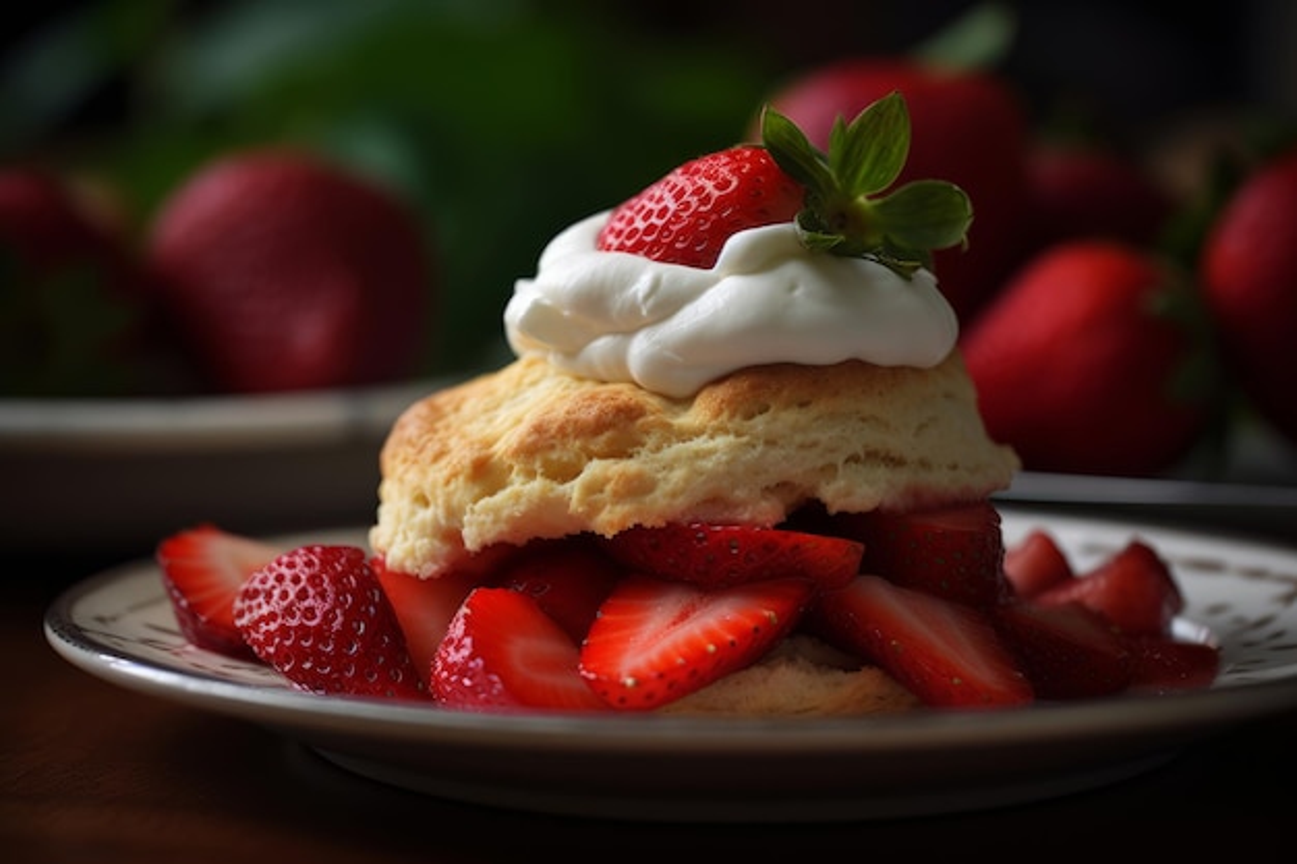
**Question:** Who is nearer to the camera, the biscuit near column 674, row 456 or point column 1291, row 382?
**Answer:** The biscuit near column 674, row 456 is nearer the lens.

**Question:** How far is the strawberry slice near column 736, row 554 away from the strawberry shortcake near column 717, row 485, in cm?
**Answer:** The distance is about 1.0cm.

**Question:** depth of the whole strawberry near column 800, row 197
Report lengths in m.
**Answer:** 0.340m.

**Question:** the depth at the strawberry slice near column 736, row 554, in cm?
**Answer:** Depth: 31.5cm.

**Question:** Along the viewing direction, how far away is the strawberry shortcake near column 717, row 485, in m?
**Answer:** 0.320m from the camera.

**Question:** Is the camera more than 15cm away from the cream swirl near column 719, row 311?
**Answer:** Yes

